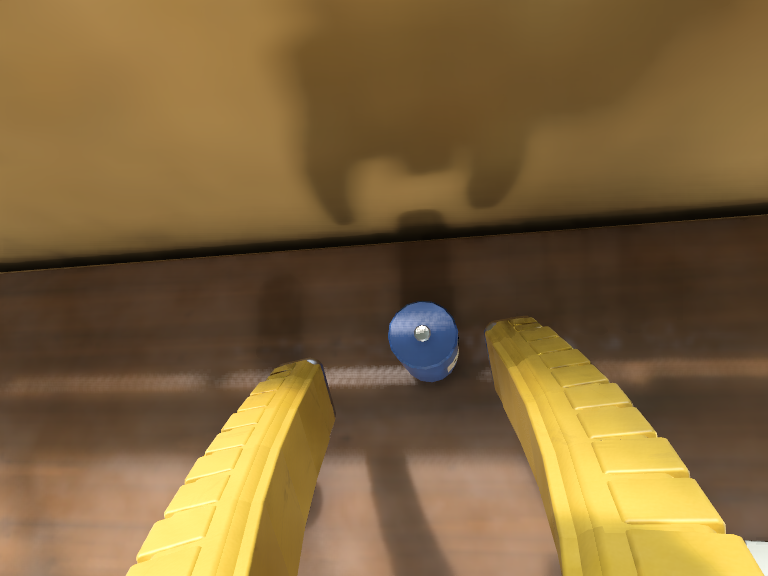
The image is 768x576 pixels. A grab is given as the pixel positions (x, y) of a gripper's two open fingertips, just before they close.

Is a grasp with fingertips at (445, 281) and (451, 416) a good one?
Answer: Yes

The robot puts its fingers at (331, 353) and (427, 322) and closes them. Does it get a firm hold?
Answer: No

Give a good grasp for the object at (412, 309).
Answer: [[377, 362], [476, 329]]

